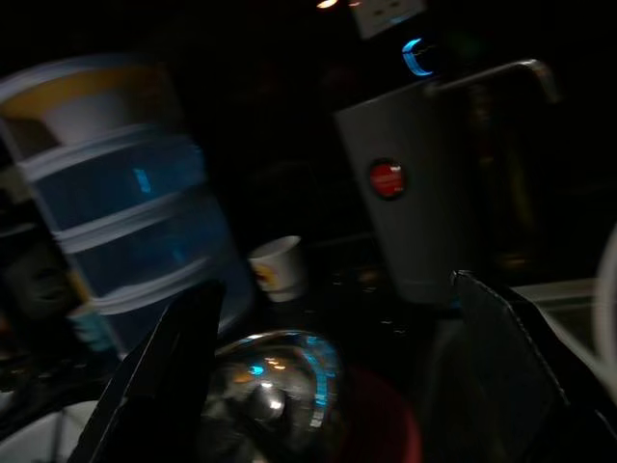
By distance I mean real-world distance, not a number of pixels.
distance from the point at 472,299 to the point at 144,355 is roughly 0.078 m
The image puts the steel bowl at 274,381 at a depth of 0.323 m.
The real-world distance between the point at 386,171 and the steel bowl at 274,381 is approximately 0.258 m.
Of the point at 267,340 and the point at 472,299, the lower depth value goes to the point at 472,299.
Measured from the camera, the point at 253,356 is 0.347 m away.
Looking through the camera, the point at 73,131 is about 0.493 m away.
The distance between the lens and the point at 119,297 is 0.538 m.
